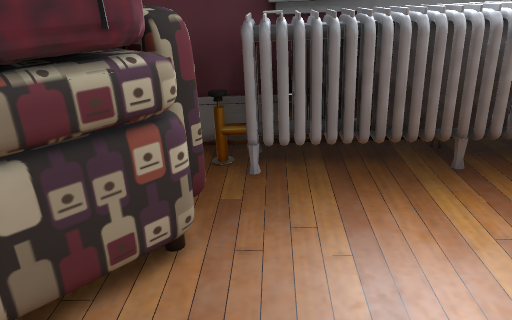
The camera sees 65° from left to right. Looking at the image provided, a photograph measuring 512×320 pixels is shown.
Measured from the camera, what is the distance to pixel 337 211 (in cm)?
107.6

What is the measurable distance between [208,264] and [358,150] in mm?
805

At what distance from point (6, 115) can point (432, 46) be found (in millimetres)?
1129

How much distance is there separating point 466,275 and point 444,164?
590mm

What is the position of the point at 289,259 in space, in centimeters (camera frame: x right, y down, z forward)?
(7.4, 21.9, 89.1)

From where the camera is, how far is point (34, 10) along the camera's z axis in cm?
58.8

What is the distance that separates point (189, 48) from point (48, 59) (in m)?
0.30

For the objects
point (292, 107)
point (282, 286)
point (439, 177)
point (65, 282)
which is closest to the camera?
point (65, 282)

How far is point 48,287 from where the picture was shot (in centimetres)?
69.3

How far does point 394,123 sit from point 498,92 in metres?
0.31

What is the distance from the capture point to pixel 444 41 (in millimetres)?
1151

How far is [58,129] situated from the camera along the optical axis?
24.93 inches

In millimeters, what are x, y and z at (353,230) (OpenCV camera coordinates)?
(237, 172, 987)

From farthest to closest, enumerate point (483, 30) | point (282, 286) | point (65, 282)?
point (483, 30) > point (282, 286) > point (65, 282)

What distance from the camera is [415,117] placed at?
123.6cm

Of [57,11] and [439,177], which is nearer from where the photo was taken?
[57,11]

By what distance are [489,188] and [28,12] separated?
118.5cm

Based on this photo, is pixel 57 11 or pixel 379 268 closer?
pixel 57 11

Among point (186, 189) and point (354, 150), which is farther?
point (354, 150)

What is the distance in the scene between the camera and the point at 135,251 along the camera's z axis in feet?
2.64

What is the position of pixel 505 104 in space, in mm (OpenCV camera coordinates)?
(745, -166, 1211)

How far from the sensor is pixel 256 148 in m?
1.30

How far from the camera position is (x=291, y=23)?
1328 millimetres
